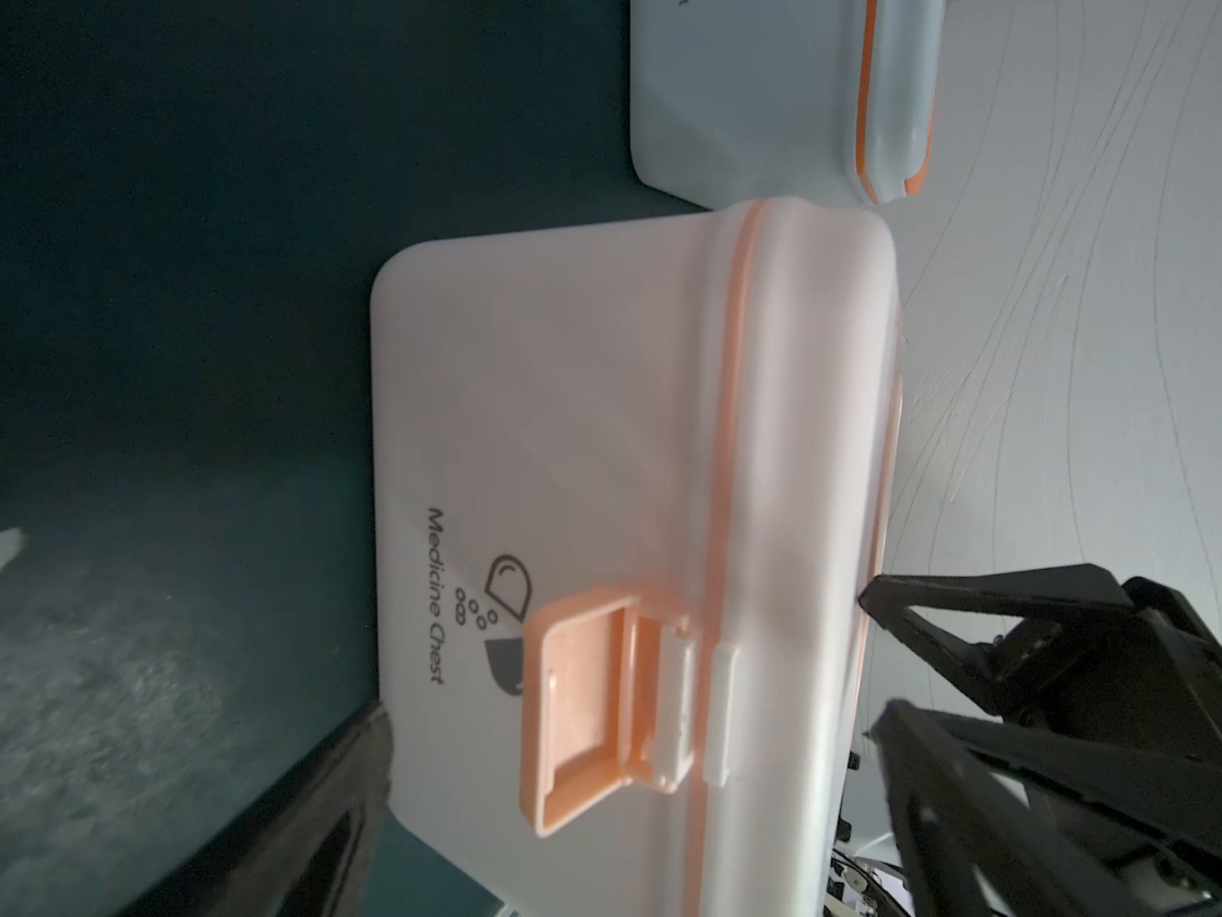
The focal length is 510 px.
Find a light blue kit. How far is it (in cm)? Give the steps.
Position in the image: (764, 104)
Edges: (629, 105), (932, 105)
Size in pixels = 932 - 629 = 303 px
Real size ≈ 15.0 cm
Depth = focal length · real size / size in pixels = 510 · 15.0 / 303 = 25.2 cm
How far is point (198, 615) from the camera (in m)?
0.135
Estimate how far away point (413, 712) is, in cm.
16.8
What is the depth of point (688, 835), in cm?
12.2
